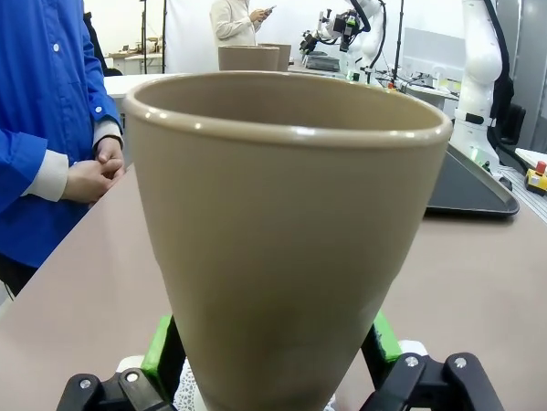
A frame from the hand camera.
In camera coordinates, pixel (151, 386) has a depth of 8.5 centimeters.
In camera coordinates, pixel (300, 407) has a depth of 10.4 centimeters.
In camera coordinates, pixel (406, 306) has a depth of 23.4 centimeters.
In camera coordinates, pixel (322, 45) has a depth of 240.3 centimeters.
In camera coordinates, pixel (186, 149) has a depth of 5.4 centimeters.
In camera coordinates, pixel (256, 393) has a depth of 9.3 centimeters.
